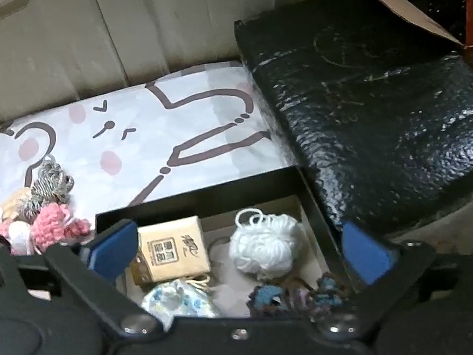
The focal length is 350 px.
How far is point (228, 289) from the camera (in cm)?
30.1
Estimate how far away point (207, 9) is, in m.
0.501
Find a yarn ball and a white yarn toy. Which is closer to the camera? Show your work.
Yarn ball: pixel (53, 226), depth ≈ 32.9 cm
White yarn toy: pixel (265, 245), depth ≈ 28.5 cm
Compare the depths: 28.5 < 32.9
Answer: white yarn toy
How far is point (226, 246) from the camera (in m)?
0.334
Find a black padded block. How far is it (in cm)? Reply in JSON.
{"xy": [395, 133], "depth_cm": 31.5}
